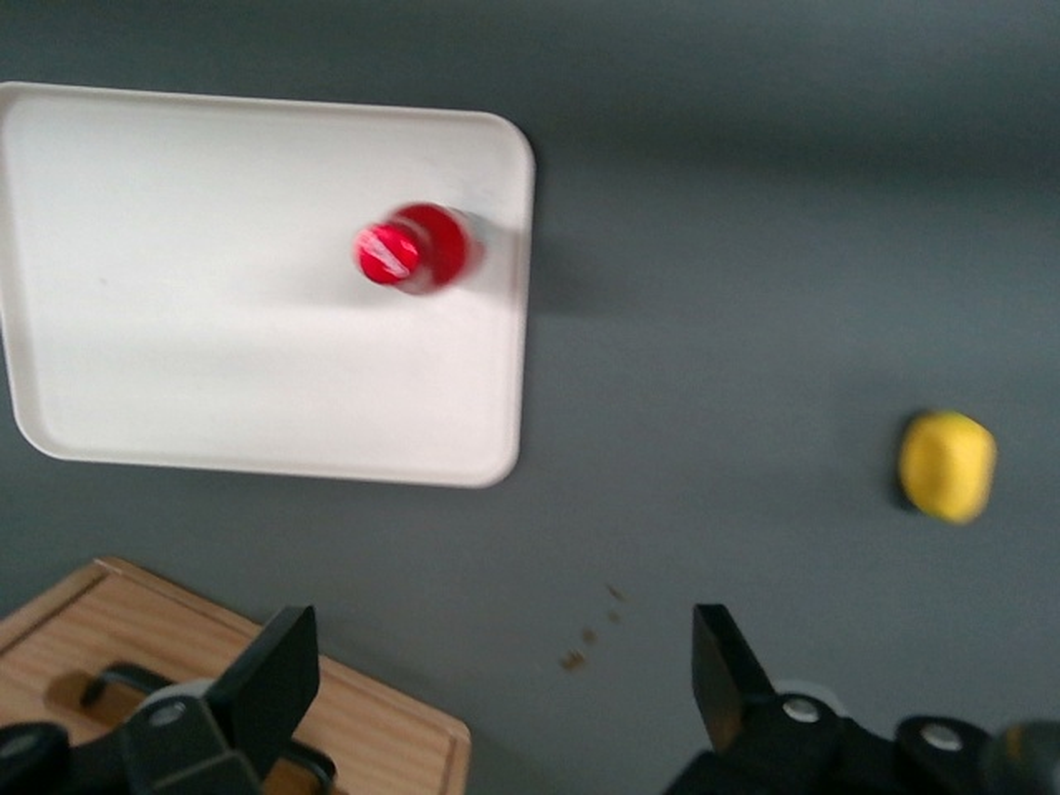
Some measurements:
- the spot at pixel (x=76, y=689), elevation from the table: 4.9in
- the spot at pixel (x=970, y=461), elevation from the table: 1.8in
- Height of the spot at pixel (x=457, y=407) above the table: 0.0in
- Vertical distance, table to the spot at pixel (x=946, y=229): 0.0in
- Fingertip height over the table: 13.1in
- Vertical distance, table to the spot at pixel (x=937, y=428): 1.2in
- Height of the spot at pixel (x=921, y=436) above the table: 0.7in
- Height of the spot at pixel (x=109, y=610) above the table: 2.2in
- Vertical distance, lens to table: 18.4in
